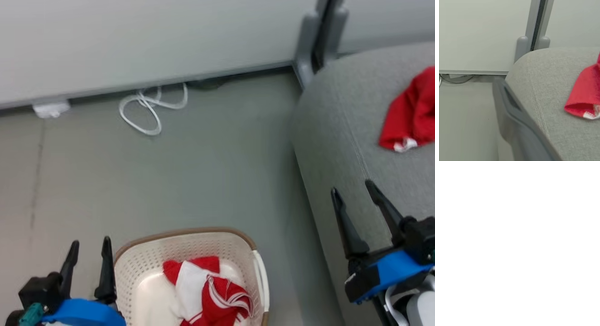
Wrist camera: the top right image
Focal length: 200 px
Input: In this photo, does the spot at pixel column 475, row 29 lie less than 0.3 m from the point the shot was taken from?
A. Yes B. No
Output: B
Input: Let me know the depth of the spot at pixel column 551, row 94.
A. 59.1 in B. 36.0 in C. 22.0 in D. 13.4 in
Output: D
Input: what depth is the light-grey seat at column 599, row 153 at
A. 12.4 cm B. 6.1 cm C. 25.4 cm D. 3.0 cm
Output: C
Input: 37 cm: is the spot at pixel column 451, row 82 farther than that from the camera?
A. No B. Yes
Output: B
